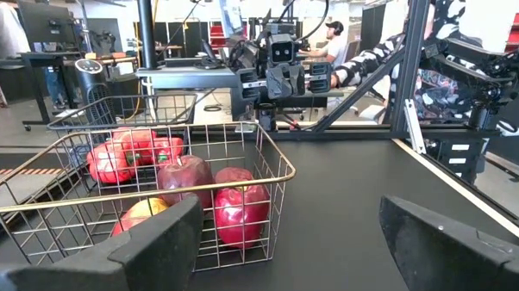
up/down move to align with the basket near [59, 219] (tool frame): down: 6.8 inches
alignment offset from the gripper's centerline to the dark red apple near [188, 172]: left: 4.1 inches, down: 2.8 inches
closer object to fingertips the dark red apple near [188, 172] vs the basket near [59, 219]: the dark red apple
